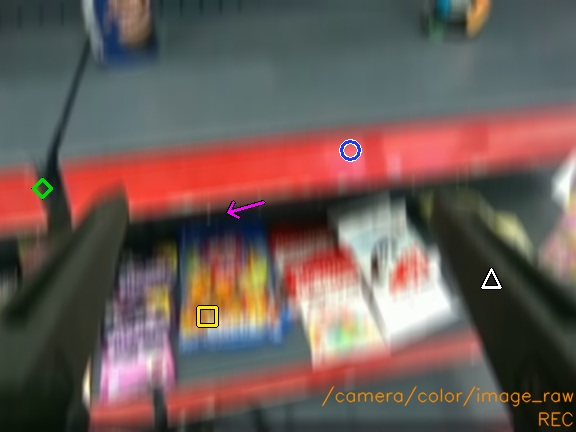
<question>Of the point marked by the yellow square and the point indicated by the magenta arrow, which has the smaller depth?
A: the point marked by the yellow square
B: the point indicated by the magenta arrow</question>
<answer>A</answer>
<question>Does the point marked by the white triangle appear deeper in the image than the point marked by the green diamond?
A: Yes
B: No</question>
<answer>B</answer>
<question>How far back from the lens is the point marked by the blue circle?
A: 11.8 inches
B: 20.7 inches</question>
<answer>A</answer>
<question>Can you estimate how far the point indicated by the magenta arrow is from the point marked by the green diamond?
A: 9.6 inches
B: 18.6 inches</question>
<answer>B</answer>
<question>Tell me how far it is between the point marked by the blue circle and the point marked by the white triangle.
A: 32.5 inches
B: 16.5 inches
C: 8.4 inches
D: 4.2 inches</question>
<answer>C</answer>
